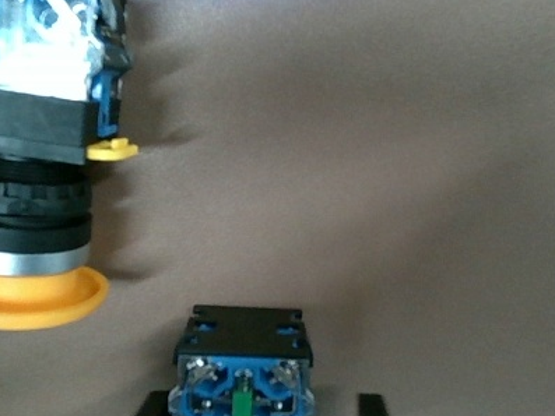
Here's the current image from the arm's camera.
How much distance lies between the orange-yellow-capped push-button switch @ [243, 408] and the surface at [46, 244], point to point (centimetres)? 6 cm
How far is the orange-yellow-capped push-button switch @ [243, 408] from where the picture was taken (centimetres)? 13 cm
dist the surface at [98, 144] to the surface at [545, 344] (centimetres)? 14 cm
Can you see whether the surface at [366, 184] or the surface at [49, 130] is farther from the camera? The surface at [366, 184]
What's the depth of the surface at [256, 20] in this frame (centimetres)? 14 cm
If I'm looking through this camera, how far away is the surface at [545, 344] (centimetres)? 16 cm
